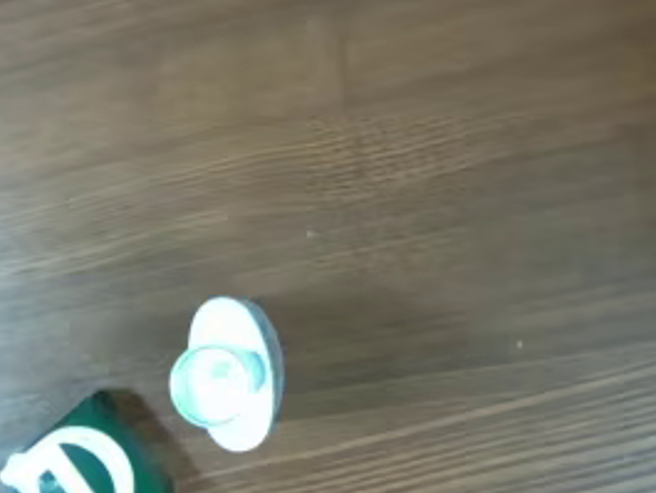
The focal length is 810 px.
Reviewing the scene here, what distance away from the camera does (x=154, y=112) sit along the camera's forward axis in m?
0.423

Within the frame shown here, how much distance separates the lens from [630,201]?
0.415 m

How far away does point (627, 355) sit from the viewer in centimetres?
41.0

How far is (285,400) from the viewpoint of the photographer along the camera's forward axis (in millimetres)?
410

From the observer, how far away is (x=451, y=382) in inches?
16.13

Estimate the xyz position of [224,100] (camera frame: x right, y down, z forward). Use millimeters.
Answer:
(-55, -77, 423)

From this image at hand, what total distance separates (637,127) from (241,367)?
0.255 metres

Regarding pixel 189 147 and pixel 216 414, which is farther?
pixel 189 147

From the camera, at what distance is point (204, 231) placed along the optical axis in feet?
1.369

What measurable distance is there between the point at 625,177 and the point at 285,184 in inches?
6.86

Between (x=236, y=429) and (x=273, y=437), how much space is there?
100mm

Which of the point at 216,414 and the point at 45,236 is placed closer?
the point at 216,414

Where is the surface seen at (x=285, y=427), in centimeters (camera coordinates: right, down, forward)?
(-2.2, 9.2, 40.9)

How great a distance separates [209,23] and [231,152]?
0.071m

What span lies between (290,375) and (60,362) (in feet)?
0.394

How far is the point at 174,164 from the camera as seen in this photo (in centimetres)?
42.0

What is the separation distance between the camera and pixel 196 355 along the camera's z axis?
11.16 inches

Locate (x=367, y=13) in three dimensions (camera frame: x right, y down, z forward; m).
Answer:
(0.021, -0.123, 0.425)

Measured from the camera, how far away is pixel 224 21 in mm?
426

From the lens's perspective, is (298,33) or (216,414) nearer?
(216,414)

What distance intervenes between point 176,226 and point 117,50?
0.100 m
